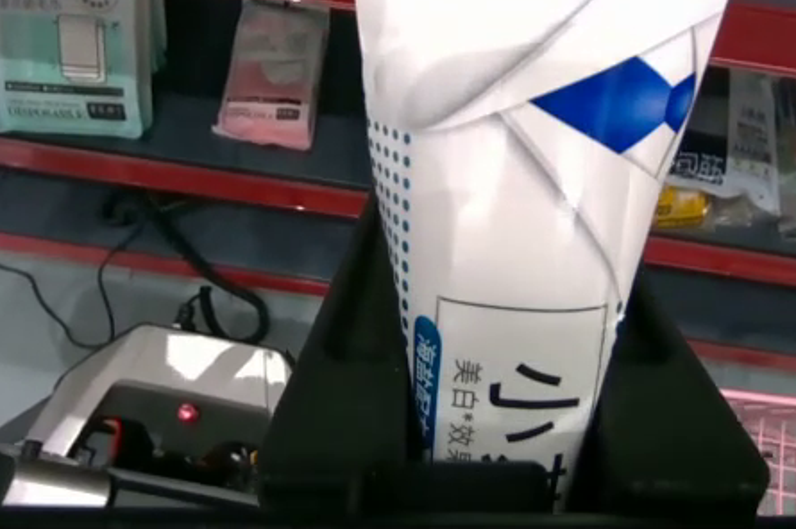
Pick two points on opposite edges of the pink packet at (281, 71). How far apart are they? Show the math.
Physical span ~ 12.1 cm
Edge pixels: (229, 63), (321, 78)
Span in the image = sqrt((321 - 229)**2 + (78 - 63)**2) = 93 px
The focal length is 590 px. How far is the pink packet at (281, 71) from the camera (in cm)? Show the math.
Depth = focal length * physical span / span in the image = 590 * 12.1 / 93 = 76.8 cm
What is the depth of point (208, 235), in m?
1.166
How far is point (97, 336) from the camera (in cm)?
115.7
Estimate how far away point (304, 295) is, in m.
1.183
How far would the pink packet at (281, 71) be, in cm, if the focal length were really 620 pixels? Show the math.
Depth = focal length * physical span / span in the image = 620 * 12.1 / 93 = 80.7 cm
